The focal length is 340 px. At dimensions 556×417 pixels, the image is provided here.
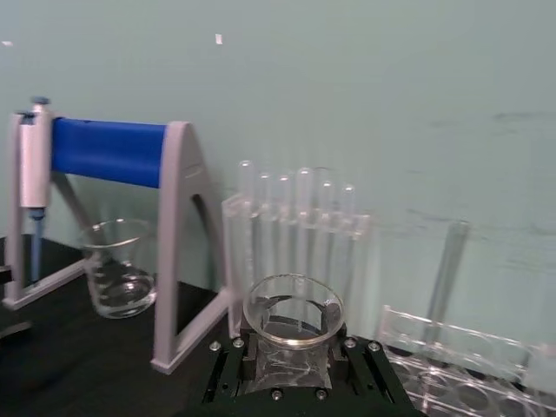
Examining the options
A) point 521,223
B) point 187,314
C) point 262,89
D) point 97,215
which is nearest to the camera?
point 521,223

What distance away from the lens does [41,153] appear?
1.383ft

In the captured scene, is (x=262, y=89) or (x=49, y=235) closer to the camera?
(x=262, y=89)

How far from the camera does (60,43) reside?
0.51 metres

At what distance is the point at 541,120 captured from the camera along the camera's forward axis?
0.28 m

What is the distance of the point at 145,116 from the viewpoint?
484mm

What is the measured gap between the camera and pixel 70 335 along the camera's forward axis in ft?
1.45

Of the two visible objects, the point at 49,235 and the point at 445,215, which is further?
the point at 49,235

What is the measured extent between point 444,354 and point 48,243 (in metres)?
0.72

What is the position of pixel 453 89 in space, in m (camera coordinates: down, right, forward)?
(-0.108, 0.160, 0.306)

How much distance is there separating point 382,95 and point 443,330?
0.870 ft

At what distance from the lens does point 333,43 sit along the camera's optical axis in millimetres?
339

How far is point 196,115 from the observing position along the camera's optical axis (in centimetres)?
44.4

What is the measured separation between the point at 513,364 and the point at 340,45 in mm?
377

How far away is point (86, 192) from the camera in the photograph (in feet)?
1.98

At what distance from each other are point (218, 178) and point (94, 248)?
18.0 cm

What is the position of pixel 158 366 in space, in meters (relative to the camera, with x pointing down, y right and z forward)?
(0.179, -0.133, 0.385)

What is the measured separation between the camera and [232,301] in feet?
1.40

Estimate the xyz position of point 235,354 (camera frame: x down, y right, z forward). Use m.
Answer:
(0.056, -0.015, 0.132)

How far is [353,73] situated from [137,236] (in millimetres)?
365

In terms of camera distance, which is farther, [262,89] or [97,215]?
[97,215]

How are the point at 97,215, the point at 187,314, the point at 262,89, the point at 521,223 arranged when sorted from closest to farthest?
the point at 521,223, the point at 262,89, the point at 187,314, the point at 97,215

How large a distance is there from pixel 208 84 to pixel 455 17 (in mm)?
270
